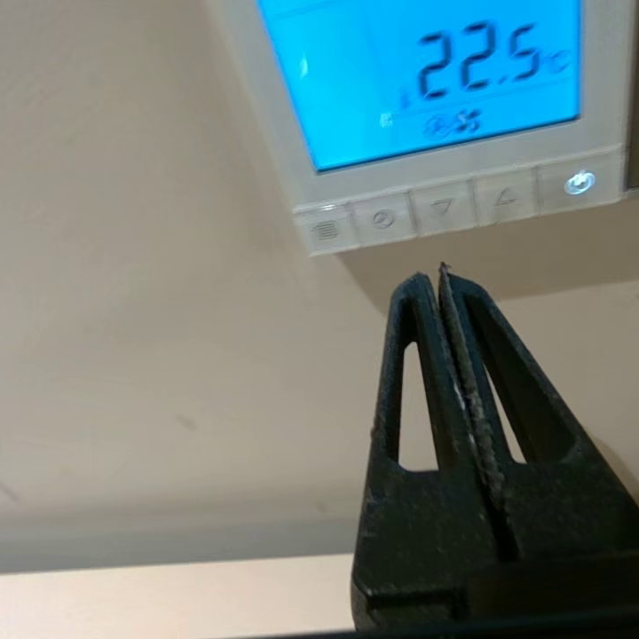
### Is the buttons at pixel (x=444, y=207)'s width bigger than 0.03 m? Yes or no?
no

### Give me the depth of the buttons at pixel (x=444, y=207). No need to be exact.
approximately 0.15 m

